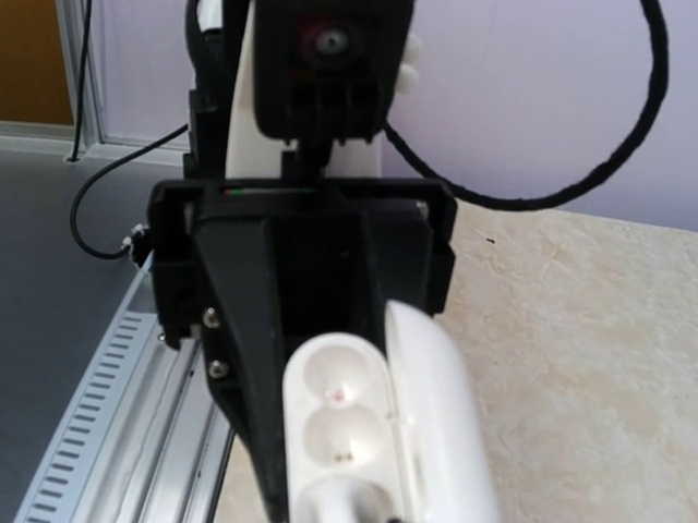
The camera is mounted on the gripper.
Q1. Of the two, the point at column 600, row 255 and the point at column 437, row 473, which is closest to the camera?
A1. point at column 437, row 473

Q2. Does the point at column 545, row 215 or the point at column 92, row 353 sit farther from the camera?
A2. point at column 545, row 215

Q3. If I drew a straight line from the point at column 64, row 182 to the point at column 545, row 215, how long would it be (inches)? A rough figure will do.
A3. 24

